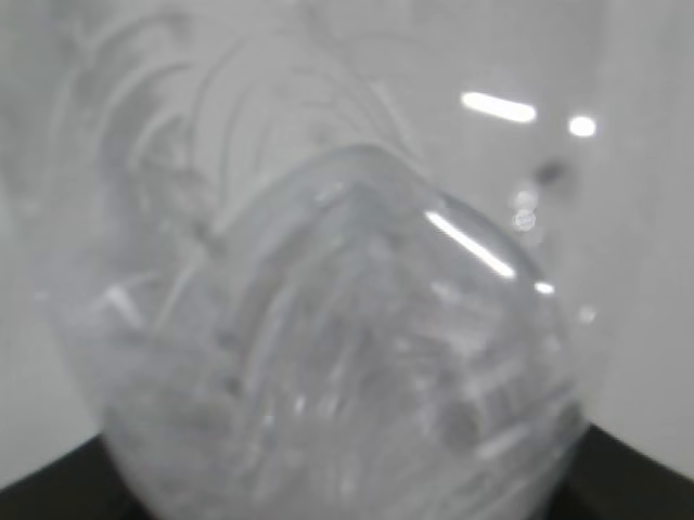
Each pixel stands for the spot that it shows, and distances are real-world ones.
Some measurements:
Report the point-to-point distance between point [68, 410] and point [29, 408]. Approximately 1.6cm
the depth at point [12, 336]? Approximately 23.7cm
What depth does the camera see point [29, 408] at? Approximately 23.1cm
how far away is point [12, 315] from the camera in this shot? Approximately 24.0cm
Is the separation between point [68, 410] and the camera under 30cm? Yes
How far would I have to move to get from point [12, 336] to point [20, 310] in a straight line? Approximately 1.2cm
